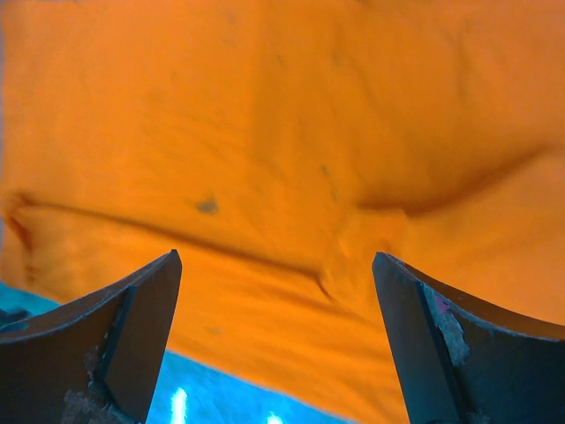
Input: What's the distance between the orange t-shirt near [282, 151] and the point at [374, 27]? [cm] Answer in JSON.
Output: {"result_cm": 10.6}
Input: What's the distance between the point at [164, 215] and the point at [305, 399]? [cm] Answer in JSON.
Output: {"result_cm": 19.9}
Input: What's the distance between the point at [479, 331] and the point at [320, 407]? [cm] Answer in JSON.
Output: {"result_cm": 24.5}
